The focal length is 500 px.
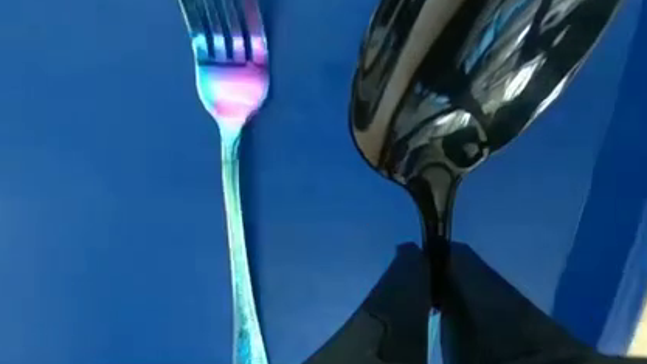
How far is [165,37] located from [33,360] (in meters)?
0.171

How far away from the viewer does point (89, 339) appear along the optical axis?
0.762 ft

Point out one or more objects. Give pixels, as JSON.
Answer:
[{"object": "spoon", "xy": [494, 25]}]

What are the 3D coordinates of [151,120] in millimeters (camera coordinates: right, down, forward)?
(-60, -22, 185)

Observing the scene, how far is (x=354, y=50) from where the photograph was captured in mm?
157

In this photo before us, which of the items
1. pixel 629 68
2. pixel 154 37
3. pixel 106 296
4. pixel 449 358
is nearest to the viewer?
pixel 449 358

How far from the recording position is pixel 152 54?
0.175m

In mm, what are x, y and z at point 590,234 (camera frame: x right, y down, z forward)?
(89, 18, 159)

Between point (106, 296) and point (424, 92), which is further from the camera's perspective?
point (106, 296)

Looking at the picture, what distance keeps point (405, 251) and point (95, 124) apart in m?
0.139

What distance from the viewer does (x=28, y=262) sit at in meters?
0.224

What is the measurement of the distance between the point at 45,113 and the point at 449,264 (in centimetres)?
16.6

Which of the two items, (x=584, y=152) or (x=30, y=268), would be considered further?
(x=30, y=268)

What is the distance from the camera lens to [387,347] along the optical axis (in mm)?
63

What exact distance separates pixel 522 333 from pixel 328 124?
113 mm

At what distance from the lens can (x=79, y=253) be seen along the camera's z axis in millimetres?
215

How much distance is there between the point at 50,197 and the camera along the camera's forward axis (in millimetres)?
208

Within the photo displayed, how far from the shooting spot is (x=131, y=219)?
203mm
